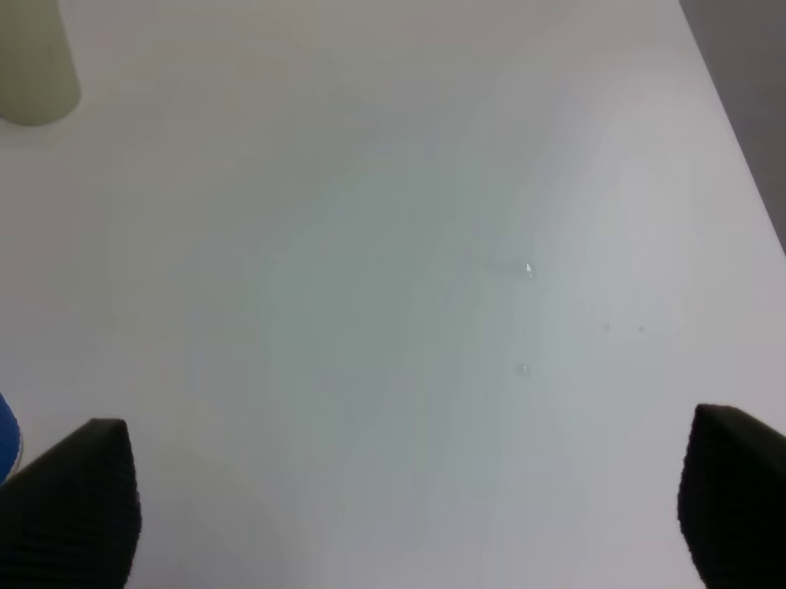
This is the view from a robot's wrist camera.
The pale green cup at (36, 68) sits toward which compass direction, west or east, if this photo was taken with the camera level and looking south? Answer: east
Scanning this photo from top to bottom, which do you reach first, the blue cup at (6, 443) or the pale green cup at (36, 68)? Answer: the pale green cup
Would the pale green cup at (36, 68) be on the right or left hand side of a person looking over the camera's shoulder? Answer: left
